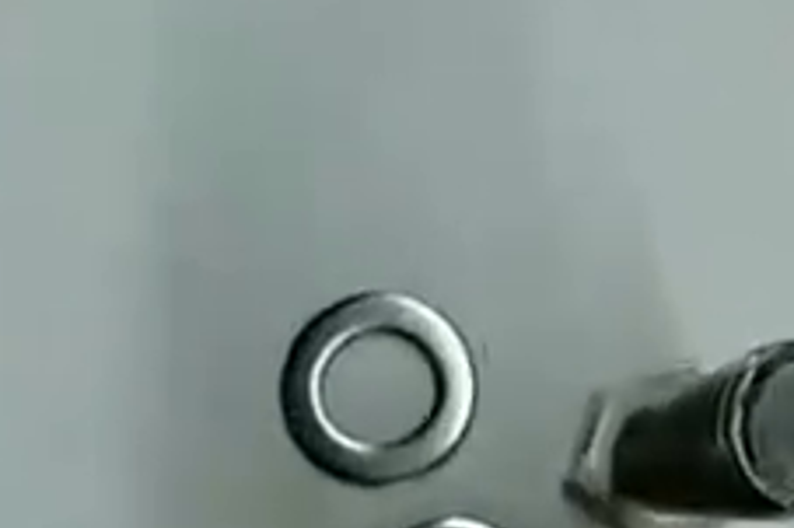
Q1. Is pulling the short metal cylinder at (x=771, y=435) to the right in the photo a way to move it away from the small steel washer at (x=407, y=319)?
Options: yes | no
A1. yes

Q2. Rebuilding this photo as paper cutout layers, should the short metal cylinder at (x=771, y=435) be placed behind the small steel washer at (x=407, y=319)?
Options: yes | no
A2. no

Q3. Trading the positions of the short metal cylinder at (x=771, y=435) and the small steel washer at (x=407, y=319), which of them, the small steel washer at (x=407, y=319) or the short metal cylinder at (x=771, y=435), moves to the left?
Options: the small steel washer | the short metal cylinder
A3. the short metal cylinder

